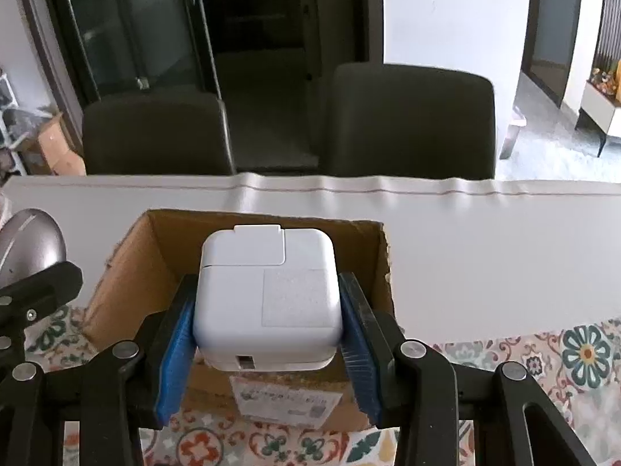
gripper opening for the white power adapter seen at 267,295 - 4.2 cm
point-to-point distance the white power adapter seen at 267,295–the cardboard box seen at 162,248 - 29.3 cm
